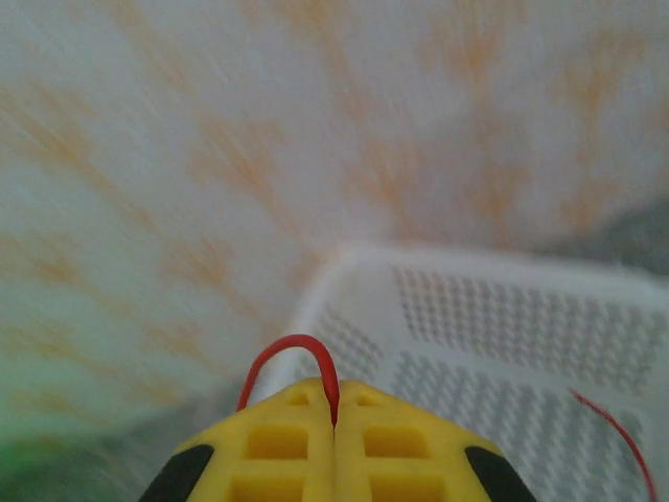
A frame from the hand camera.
Q: Please report the distance between the lens and the spot at 98,254.
A: About 0.258 meters.
Q: How far does the camera sit from the spot at 271,418?
A: About 0.072 meters.
Q: Give me the range from the camera to the spot at 313,452.
A: About 0.062 meters.
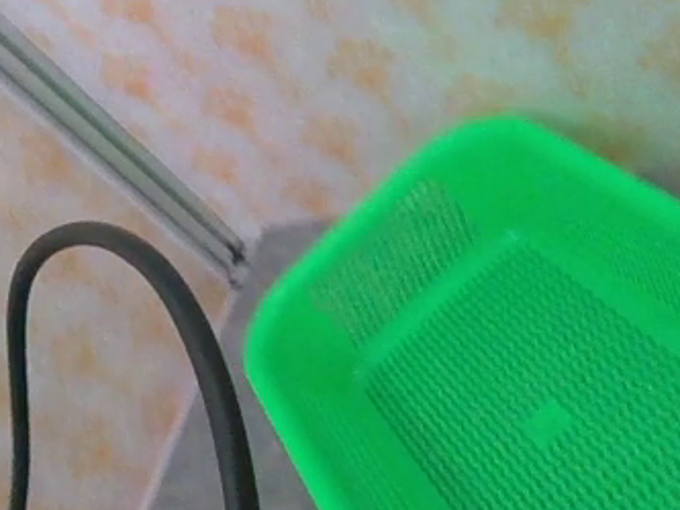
Q: Please report the distance between the lens and the spot at 66,441.
A: About 0.718 meters.
Q: How far does the camera sit from the spot at 254,298?
A: About 0.783 meters.
Q: Give me the range from the camera to the spot at 609,68.
A: About 0.547 meters.
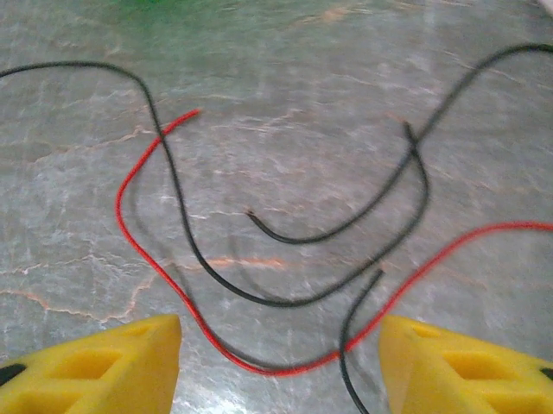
Q: Please report the distance between the lens and the spot at 138,184.
A: About 0.224 meters.
Q: How far does the camera sit from the spot at 511,289?
A: About 0.180 meters.
Q: Give me the range from the camera to the spot at 123,304.
A: About 0.211 meters.
